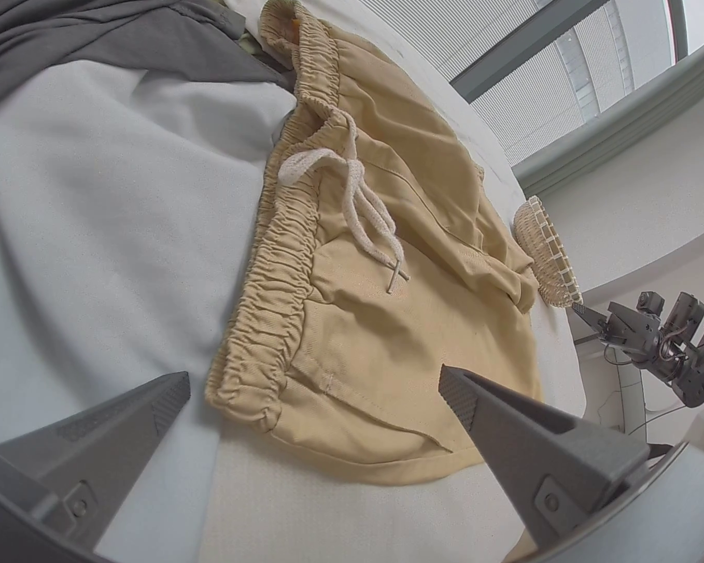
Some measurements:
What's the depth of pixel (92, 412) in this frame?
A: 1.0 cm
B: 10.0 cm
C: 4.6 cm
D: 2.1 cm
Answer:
C
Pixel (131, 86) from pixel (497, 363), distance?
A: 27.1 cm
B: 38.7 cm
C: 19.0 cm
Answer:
B
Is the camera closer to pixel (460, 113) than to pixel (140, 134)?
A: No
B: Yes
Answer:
A
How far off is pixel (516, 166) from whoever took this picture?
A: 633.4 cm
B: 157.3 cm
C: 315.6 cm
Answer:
B
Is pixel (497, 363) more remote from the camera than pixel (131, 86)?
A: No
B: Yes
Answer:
B
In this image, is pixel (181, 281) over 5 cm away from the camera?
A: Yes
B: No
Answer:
A
